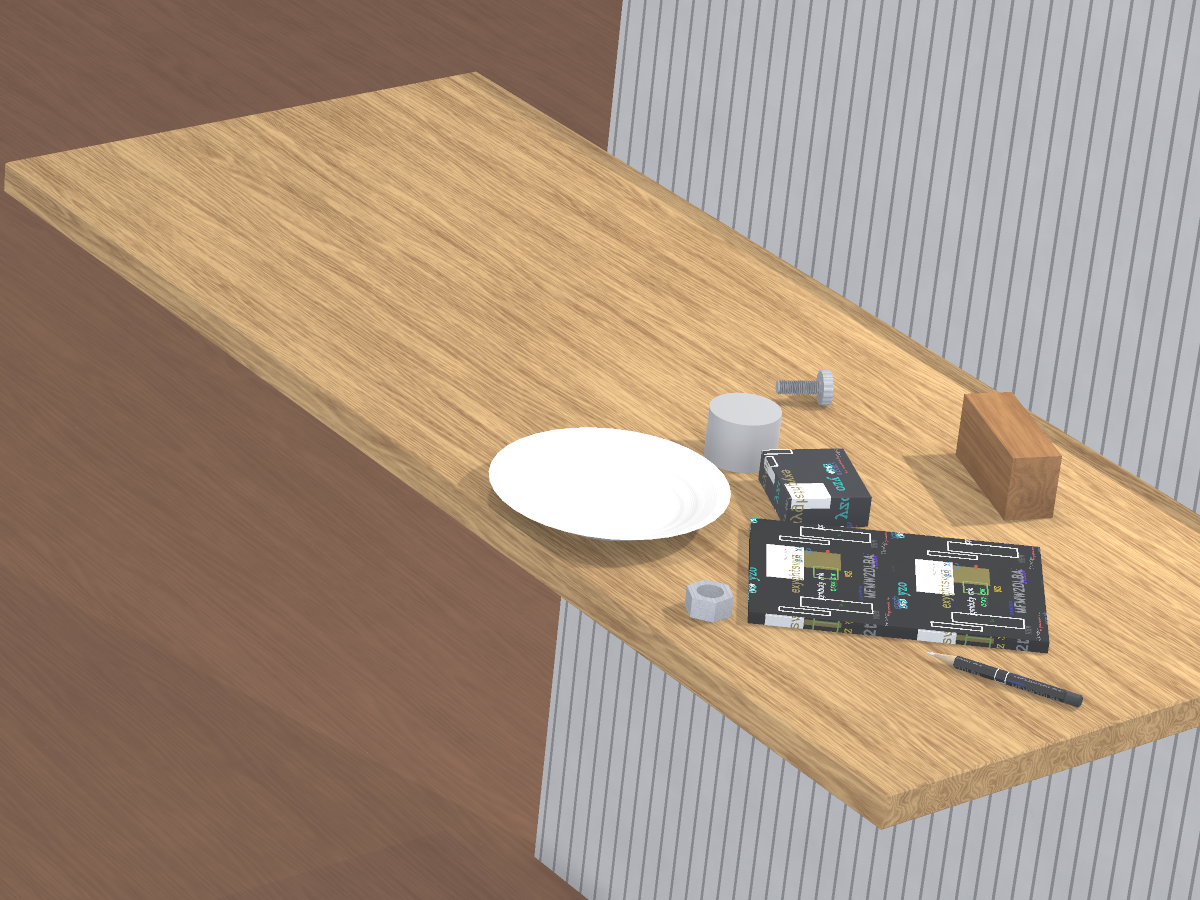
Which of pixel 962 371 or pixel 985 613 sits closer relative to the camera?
pixel 985 613

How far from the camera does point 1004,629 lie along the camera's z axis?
3575 mm

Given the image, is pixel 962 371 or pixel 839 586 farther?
pixel 962 371

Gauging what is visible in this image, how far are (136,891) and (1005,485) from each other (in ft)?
4.726

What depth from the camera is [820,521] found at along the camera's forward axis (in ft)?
12.178

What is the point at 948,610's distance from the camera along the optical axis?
141.50 inches

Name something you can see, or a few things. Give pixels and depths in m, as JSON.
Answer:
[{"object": "box", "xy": [815, 487], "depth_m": 3.716}, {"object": "plate", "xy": [609, 484], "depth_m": 3.739}]

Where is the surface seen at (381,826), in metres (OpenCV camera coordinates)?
(-0.231, 0.398, 5.034)

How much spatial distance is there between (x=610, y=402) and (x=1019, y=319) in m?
0.491

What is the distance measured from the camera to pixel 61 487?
5.650m

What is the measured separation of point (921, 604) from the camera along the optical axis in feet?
11.806

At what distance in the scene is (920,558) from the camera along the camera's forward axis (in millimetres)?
3665

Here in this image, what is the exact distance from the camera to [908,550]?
367.5cm

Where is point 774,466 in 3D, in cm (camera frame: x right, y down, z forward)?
(13.7, 1.3, 374.2)

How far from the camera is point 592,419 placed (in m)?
3.848

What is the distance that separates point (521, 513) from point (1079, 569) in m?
0.437

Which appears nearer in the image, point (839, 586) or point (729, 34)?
point (839, 586)

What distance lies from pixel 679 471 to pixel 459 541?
6.194 feet
